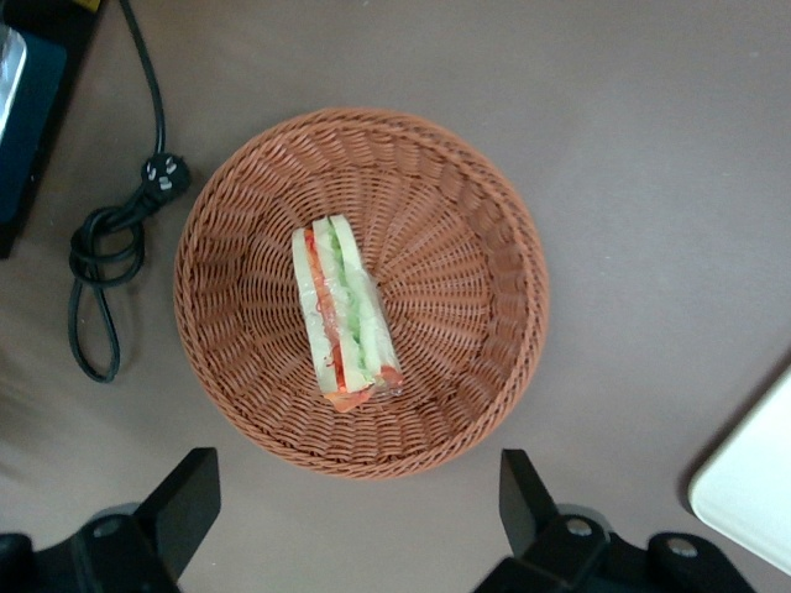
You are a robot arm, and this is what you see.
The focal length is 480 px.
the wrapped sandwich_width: 2.1 inches
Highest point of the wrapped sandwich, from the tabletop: 5.1 inches
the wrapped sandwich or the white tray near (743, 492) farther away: the white tray
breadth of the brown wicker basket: 11.5 inches
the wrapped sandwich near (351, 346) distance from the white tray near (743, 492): 15.4 inches
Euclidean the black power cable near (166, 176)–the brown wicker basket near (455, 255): 9.7 inches
